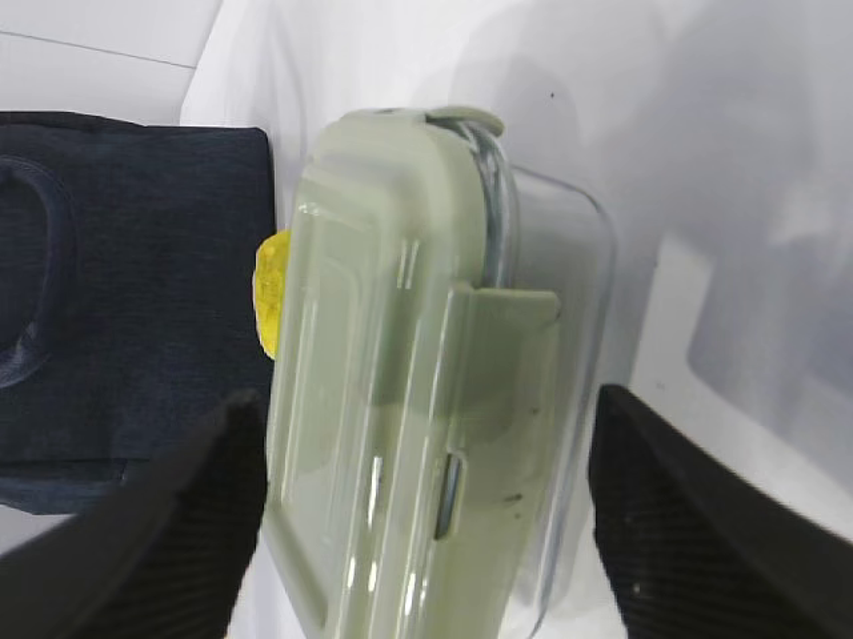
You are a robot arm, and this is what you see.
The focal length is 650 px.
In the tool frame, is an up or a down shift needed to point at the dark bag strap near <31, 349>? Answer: down
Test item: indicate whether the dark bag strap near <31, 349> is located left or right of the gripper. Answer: left
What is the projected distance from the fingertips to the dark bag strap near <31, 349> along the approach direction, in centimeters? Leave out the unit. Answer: 16.8
